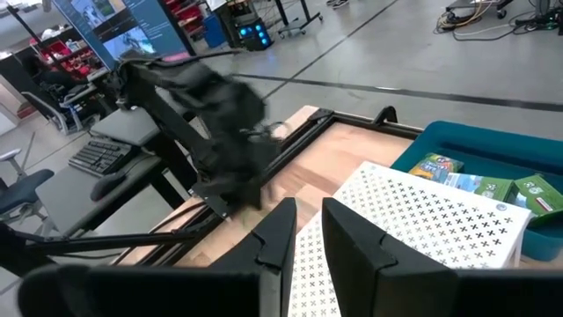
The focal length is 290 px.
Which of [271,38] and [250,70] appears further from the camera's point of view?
[271,38]

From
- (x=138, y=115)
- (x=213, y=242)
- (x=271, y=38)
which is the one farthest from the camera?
(x=271, y=38)

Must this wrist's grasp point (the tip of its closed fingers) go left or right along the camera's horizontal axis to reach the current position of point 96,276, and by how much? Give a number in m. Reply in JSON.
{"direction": "left", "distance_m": 0.034}

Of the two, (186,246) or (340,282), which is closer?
(340,282)

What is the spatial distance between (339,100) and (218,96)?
2.495 meters

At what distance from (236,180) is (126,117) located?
1004 millimetres

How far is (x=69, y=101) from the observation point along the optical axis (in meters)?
3.275

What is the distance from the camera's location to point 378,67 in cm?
305.2

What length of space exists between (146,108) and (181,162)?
1.531 ft

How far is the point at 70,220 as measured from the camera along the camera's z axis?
2.903 ft

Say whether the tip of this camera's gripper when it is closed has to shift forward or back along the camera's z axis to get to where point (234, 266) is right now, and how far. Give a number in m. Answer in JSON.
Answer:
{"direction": "back", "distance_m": 0.050}

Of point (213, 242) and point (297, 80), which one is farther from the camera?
point (297, 80)

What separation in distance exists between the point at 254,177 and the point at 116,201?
0.654 metres

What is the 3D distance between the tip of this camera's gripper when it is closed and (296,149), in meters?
0.696

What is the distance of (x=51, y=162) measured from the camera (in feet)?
10.881

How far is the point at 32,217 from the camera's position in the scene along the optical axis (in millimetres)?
2576

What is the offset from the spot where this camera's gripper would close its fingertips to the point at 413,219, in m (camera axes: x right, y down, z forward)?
(0.156, 0.057, 0.250)

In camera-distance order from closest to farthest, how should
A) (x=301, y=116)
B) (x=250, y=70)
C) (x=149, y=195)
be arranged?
(x=301, y=116) < (x=149, y=195) < (x=250, y=70)

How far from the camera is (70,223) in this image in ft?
2.876

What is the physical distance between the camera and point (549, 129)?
1656 millimetres

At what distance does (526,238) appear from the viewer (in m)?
0.373

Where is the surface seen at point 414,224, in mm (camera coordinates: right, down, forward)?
(165, 80, 354)

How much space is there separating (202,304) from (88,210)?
3.444 feet

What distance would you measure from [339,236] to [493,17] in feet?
12.809

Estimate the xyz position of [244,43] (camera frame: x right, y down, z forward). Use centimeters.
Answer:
(-68.3, -216.5, 532.5)

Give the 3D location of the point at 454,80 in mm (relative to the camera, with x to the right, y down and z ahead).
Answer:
(1443, -662, 2374)

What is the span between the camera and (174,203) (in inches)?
65.55
